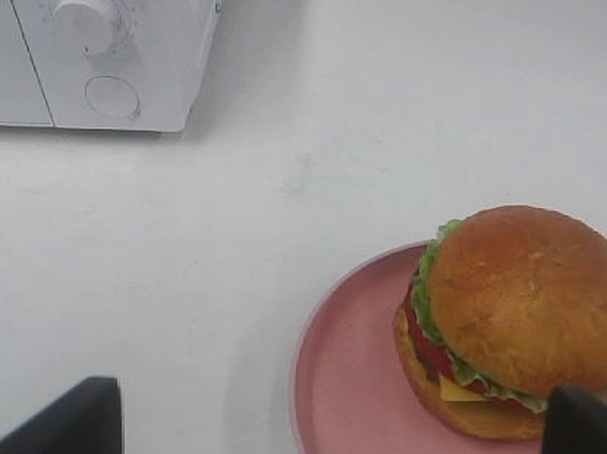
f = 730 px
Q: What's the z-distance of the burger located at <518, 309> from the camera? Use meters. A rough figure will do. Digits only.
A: 0.31
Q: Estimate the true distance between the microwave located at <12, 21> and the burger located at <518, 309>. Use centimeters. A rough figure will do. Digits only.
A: 35
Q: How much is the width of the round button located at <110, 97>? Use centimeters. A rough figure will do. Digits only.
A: 3
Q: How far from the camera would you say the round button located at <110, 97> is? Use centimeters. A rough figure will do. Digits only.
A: 50
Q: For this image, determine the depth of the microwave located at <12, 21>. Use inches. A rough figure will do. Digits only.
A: 18
